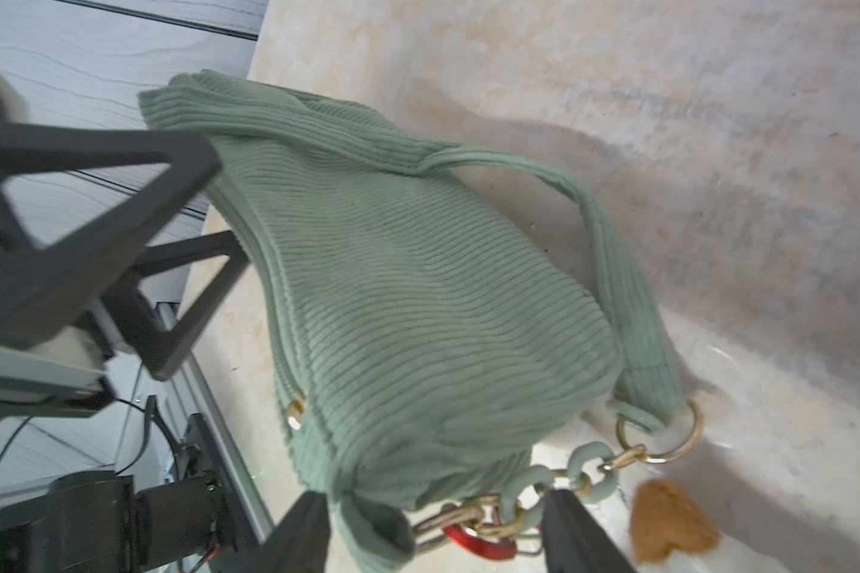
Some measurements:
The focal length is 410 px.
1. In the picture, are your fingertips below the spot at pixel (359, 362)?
yes
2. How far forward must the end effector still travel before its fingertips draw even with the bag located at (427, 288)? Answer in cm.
6.0
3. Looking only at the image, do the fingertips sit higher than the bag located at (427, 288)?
no
